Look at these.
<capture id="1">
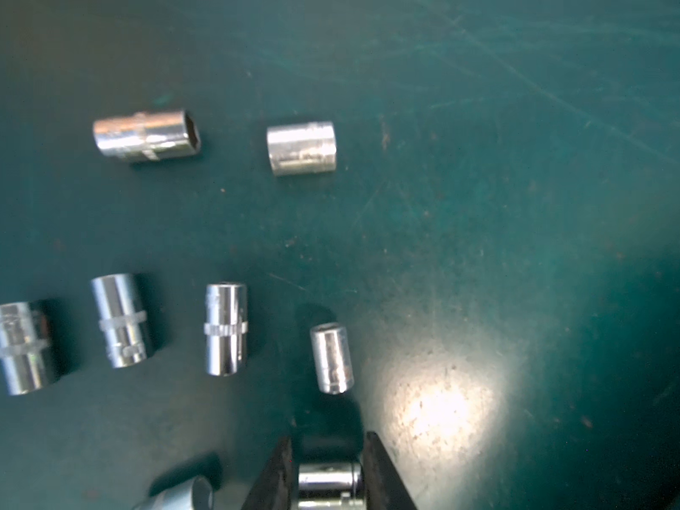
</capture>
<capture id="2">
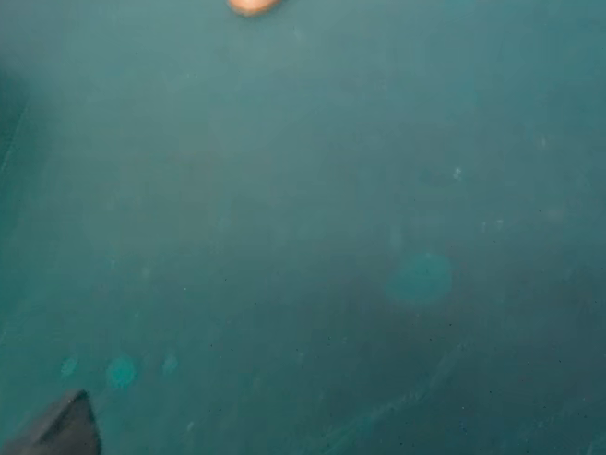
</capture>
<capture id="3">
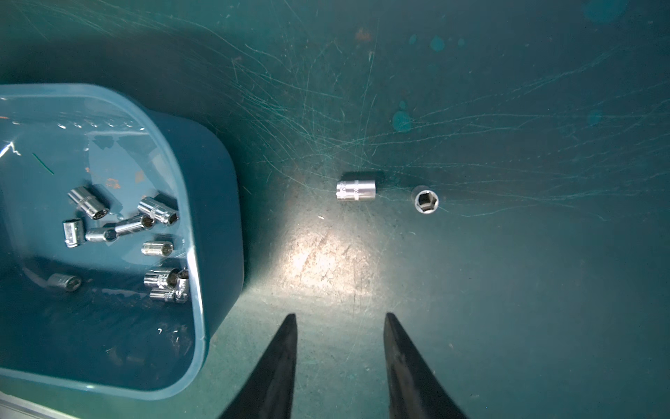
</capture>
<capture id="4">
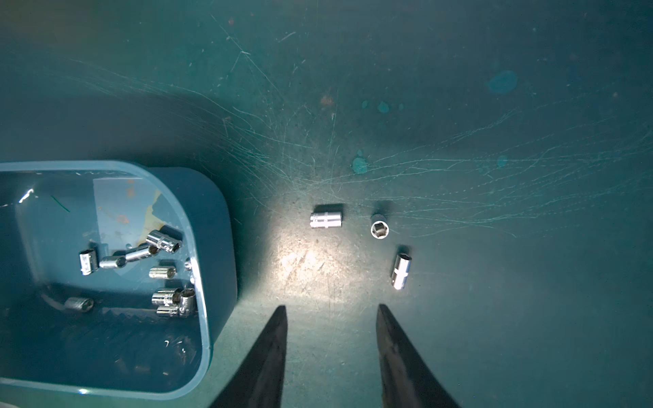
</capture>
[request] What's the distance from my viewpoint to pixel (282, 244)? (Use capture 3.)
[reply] 18.0 cm
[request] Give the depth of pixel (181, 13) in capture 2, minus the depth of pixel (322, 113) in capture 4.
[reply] 7.6 cm
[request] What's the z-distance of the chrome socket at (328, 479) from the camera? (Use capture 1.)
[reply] 8.9 cm
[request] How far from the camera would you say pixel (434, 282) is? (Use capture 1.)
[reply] 9.6 cm
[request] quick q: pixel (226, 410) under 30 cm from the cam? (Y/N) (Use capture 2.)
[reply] Y
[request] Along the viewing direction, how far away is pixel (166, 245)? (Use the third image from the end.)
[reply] 21.1 cm
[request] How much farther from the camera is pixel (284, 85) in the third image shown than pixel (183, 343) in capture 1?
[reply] 6.8 cm
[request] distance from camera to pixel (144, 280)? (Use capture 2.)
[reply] 20.5 cm
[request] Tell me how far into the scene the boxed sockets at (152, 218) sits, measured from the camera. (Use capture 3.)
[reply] 18.8 cm
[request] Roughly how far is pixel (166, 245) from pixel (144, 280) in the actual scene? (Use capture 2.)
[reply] 1.2 cm
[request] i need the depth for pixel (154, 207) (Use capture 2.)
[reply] 21.8 cm
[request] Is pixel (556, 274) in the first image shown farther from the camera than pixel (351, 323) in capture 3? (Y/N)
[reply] N
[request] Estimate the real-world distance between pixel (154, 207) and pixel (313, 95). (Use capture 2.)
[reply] 6.7 cm
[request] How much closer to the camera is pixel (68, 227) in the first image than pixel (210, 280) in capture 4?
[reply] 7.2 cm
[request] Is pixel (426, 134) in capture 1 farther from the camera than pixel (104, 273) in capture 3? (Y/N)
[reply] N
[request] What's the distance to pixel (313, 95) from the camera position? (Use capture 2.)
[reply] 23.1 cm
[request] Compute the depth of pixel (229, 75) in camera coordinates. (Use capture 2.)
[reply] 24.2 cm
